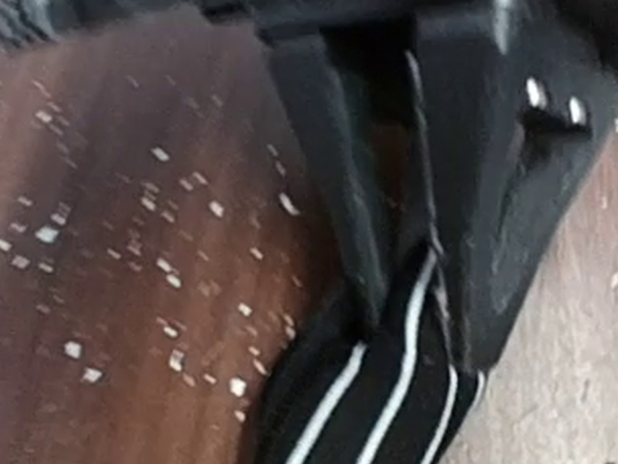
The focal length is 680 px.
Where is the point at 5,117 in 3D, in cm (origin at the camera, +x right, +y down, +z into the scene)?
(-11.0, -3.9, 22.8)

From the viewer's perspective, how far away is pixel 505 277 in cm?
15.0

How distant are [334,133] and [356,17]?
27mm

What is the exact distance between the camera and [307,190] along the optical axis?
0.204 m

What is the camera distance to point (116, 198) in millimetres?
207

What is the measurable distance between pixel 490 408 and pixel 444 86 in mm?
87

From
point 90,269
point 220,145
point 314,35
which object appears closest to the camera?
point 314,35

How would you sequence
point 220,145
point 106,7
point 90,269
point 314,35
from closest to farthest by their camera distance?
point 106,7 → point 314,35 → point 90,269 → point 220,145

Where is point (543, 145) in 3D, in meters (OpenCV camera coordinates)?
(0.055, -0.020, 0.153)

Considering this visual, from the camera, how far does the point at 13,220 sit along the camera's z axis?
0.205m

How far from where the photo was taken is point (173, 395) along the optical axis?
0.573ft

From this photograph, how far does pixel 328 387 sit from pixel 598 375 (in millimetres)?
77

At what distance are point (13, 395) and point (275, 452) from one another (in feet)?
0.281

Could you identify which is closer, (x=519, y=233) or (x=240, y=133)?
(x=519, y=233)

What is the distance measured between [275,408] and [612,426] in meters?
0.086

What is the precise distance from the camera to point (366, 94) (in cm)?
15.8

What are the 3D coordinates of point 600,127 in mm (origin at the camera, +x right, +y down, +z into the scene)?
(69, -24, 150)

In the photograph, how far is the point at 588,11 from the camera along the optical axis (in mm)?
129

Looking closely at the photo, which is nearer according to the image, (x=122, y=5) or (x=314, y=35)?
(x=122, y=5)

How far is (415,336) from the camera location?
14.4 cm

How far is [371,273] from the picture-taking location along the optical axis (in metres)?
0.155

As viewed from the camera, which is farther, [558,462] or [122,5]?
[558,462]

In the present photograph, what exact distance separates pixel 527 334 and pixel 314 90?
0.087 meters
